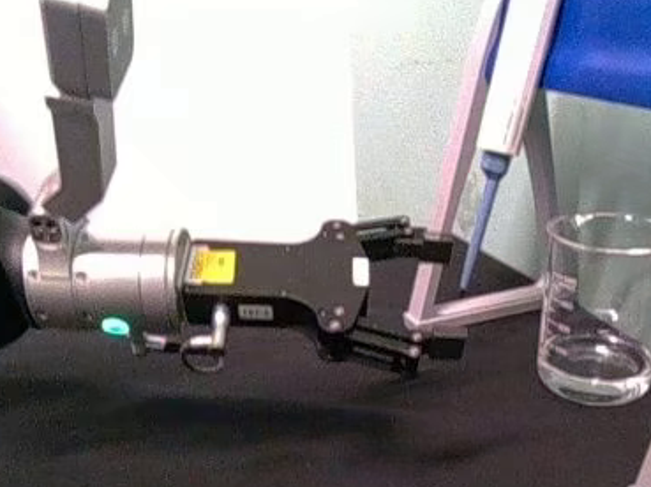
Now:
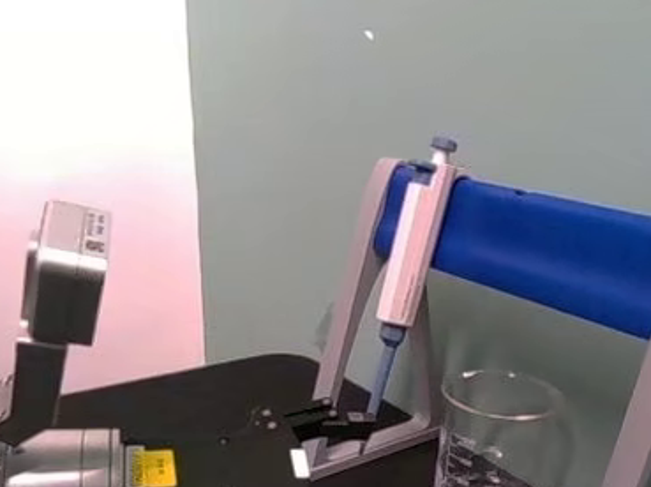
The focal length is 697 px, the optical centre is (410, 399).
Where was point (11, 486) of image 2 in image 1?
[77, 266]
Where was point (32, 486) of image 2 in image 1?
[96, 268]
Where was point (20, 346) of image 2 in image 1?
[52, 102]
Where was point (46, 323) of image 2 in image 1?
[66, 72]
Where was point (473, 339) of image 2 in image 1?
[605, 190]
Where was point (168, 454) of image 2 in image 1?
[230, 254]
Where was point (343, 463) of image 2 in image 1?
[452, 319]
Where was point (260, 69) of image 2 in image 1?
out of view
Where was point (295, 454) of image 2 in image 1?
[357, 262]
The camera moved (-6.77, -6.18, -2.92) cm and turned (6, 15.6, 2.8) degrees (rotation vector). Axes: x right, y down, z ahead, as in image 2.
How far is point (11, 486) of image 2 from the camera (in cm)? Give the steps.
Match in image 1: (77, 266)
Lens distortion: small
Without the rotation = (77, 266) rotated by (-6, -15.6, -2.8) degrees = (-197, 347)
Parallax in x = -197 - 11 = -208 px
Pixels from centre = -197 - 410 = -607 px
Depth = (focal length × move right - pixels from centre × move ahead) / parallax = (697 × (-6.77) - (-607) × (-2.92)) / (-208) = (-4718.69 - 1772.44) / (-208) = -6491.13 / (-208) = 31.2 cm
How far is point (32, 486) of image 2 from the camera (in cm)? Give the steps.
Match in image 1: (96, 268)
Lens distortion: small
Without the rotation = (96, 268) rotated by (-6, -15.6, -2.8) degrees = (-170, 349)
Parallax in x = -170 - 32 = -202 px
Pixels from centre = -170 - 410 = -580 px
Depth = (focal length × move right - pixels from centre × move ahead) / parallax = (697 × (-6.77) - (-580) × (-2.92)) / (-202) = (-4718.69 - 1693.6) / (-202) = -6412.29 / (-202) = 31.7 cm
